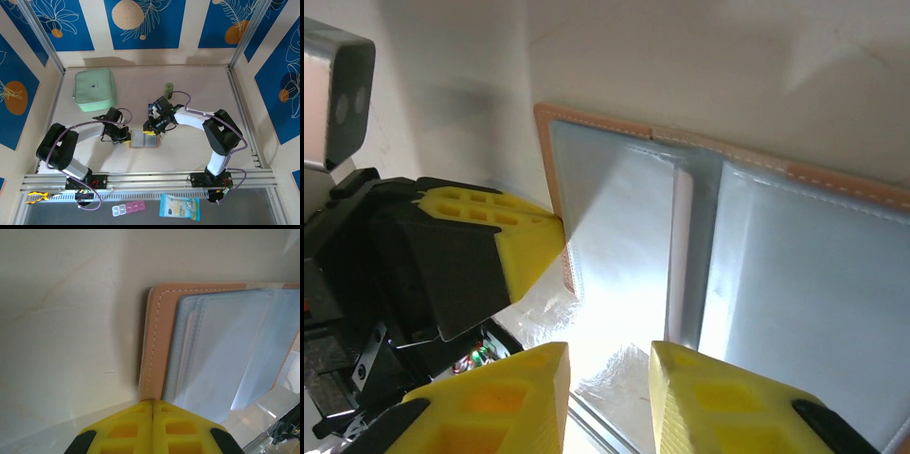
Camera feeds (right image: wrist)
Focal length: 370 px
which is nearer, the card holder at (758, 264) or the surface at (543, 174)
the card holder at (758, 264)
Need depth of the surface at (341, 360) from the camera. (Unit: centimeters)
approximately 12.7 cm
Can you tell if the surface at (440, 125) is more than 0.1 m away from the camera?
yes
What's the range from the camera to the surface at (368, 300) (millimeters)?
approximately 141 mm
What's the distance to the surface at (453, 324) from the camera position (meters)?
approximately 0.158 m
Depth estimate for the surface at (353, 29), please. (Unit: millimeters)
approximately 282 mm
